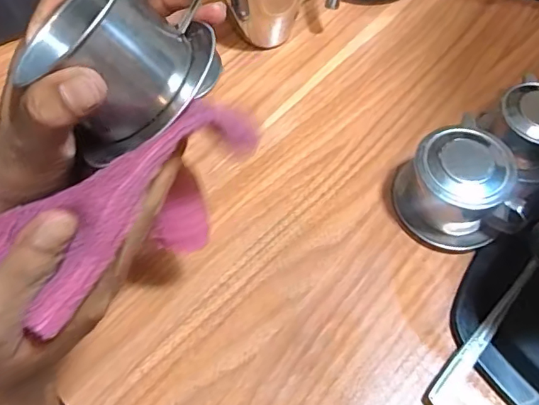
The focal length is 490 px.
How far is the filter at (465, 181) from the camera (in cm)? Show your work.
Edge pixels: (390, 188), (519, 188)
True size ≈ 10.4 cm
Apparent size = 519 - 390 = 129 px
Distance = focal length · true size / apparent size = 490 · 10.4 / 129 = 39.5 cm
